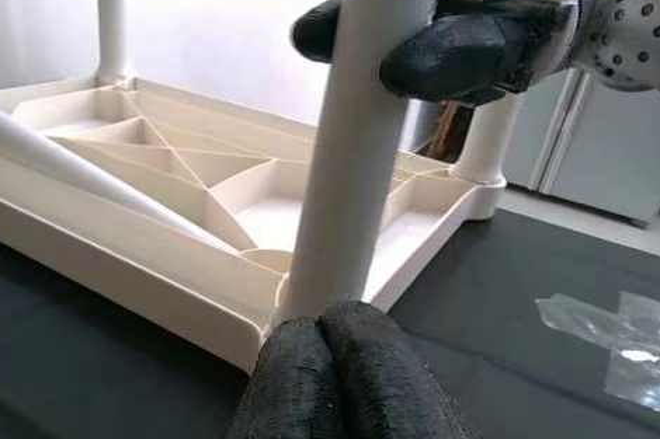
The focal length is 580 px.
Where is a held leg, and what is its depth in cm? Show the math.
Position in the image: (357, 145)
Endpoints: (320, 118), (399, 136)
Apparent span = sqrt((399 - 320)^2 + (136 - 118)^2) = 81 px
Physical span: about 3.1 cm
Distance from the camera = focal length * physical span / apparent span = 580 * 3.1 / 81 = 22.2 cm
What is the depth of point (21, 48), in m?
0.689
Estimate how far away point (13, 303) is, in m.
0.350
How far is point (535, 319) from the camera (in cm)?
42.7
